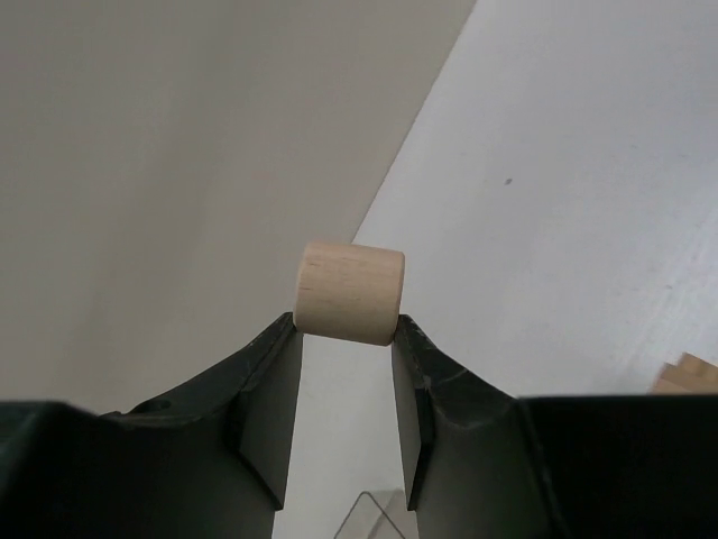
What depth does the camera see the pale wooden cylinder located at x=350, y=292 at? 0.120 m
What's the range from the camera to the spot at pixel x=91, y=121? 0.380 m
How far is the spot at pixel x=274, y=477 from me, looking through this camera? 0.105 m
Which one is more distant from the lens: the spot at pixel x=508, y=332 or the spot at pixel x=402, y=248? the spot at pixel x=402, y=248
Please determine how far apart the pale wooden cylinder located at x=350, y=292 and the spot at pixel x=38, y=188 are. 0.385 m
Tell me the distance from the camera to the spot at pixel x=167, y=44. 0.394 m
depth from camera for the spot at pixel x=572, y=211 0.452 m
